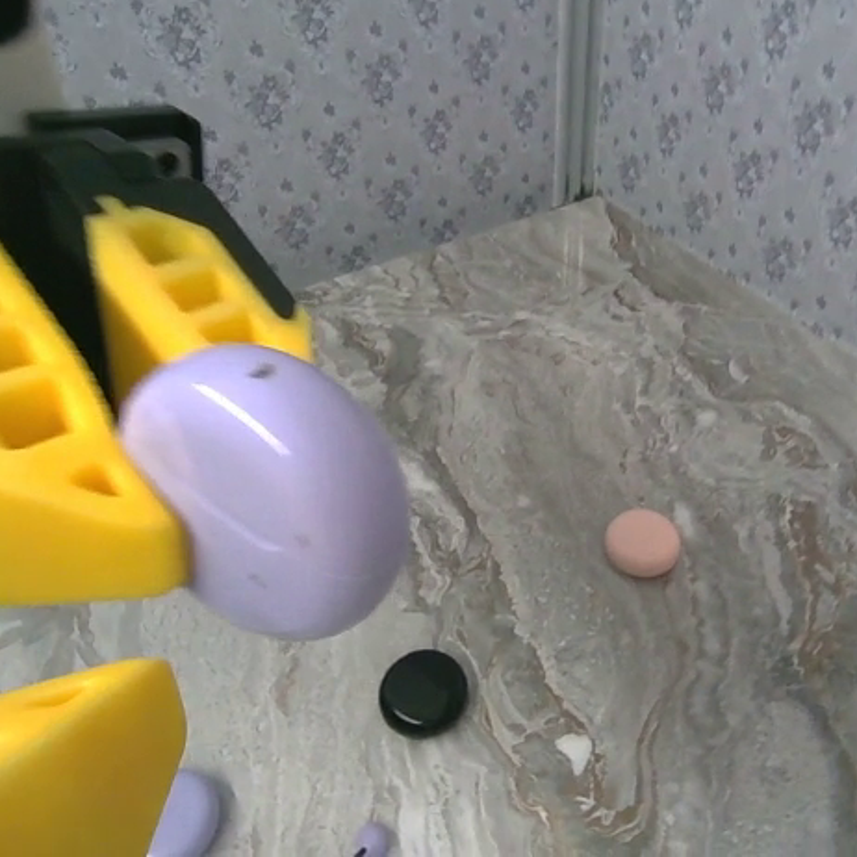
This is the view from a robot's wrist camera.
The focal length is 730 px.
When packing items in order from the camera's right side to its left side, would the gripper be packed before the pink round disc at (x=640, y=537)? No
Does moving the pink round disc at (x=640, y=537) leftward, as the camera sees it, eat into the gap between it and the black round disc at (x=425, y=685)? Yes
